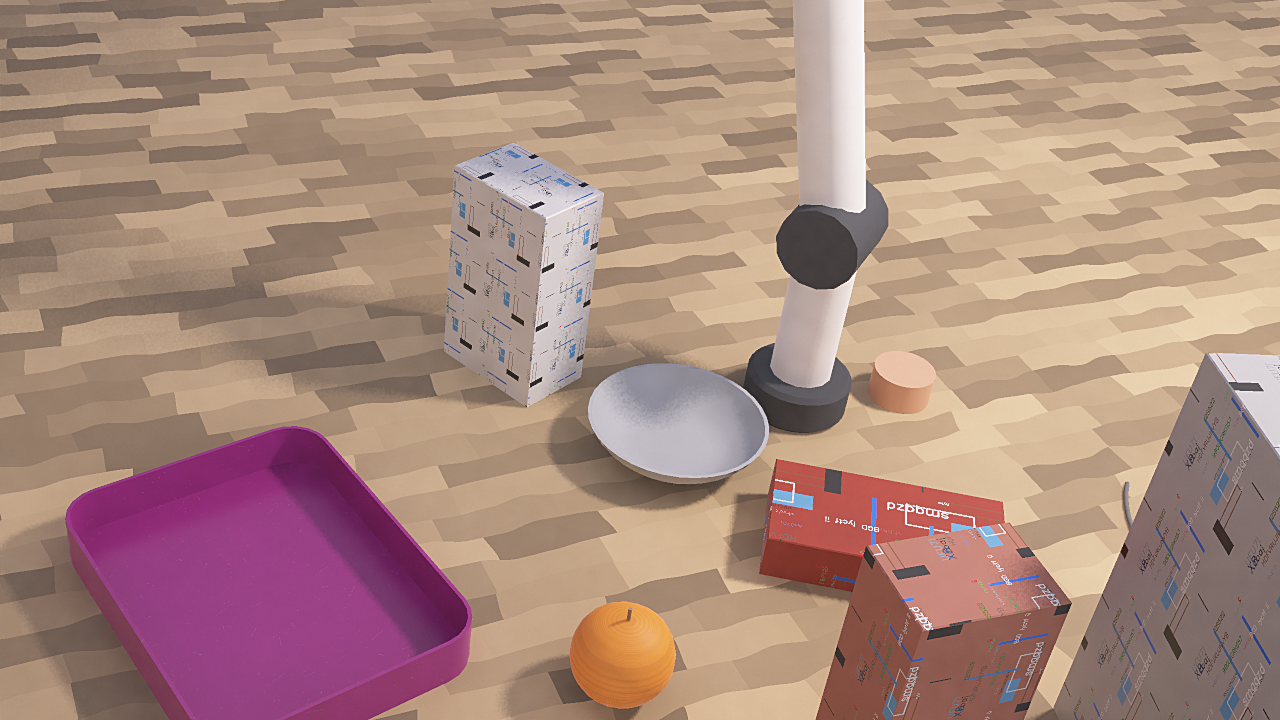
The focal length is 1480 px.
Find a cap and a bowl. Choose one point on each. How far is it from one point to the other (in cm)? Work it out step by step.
Cap: at (901, 382), depth ≈ 121.7 cm
Bowl: at (678, 423), depth ≈ 117.4 cm
Gap in the image plane ≈ 18.7 cm
Depth gap = 121.7 - 117.4 = 4.3 cm
Straight-line distance = √(gap in the image plane² + depth gap²) = √(18.7² + 4.3²) = 19.2 cm
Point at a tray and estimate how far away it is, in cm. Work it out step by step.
Location: (267, 585)
Edge pixels: (120, 641), (416, 542)
Span in the image = √((416 - 120)² + (641 - 542)²) = 312 px
Physical span ≈ 19.4 cm
Depth = focal length × physical span / span in the image = 1480 × 19.4 / 312 = 92.0 cm
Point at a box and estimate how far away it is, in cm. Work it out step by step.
Location: (520, 271)
Edge pixels: (502, 390), (532, 153)
Span in the image = √((532 - 502)² + (390 - 153)²) = 239 px
Physical span ≈ 18.9 cm
Depth = focal length × physical span / span in the image = 1480 × 18.9 / 239 = 117.0 cm
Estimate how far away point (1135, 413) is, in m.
1.27
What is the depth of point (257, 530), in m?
1.02
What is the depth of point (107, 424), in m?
1.09
